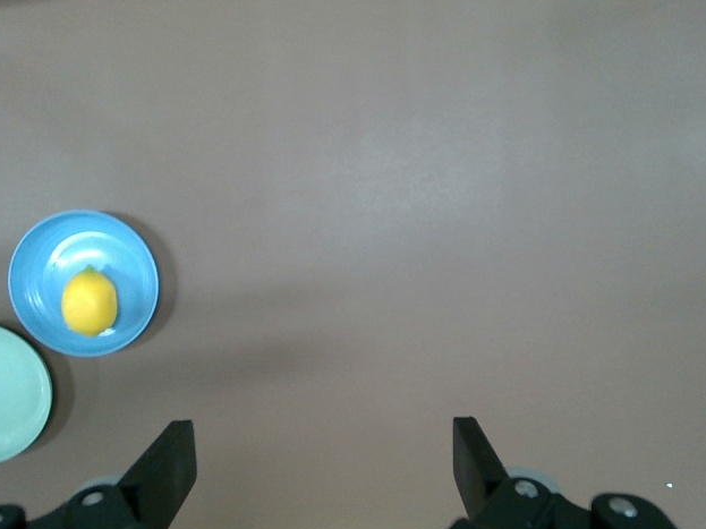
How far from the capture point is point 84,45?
1.921 feet

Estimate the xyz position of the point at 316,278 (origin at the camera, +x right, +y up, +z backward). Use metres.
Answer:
(-0.051, -0.019, -0.620)

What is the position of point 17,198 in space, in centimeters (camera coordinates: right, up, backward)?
(-46.1, 9.0, -59.8)

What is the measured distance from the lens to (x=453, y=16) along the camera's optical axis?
59.9 centimetres

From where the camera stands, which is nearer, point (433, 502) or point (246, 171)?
point (246, 171)

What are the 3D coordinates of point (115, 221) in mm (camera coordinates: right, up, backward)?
(-316, 57, -580)

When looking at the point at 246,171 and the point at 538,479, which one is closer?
the point at 246,171

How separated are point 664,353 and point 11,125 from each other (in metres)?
0.983

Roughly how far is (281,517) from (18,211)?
57.4cm

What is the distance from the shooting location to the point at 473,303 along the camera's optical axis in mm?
630

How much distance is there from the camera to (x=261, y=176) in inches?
23.90

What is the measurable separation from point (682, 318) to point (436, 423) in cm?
39.6

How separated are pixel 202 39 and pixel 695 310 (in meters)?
0.806

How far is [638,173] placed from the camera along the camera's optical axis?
624mm

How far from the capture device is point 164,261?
0.612 m

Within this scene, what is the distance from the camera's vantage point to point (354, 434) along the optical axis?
2.097 feet

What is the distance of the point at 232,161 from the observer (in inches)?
23.79

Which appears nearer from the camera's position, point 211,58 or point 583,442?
point 211,58

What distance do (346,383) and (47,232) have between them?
0.458 metres

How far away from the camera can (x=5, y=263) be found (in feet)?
1.984

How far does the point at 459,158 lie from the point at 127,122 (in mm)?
460
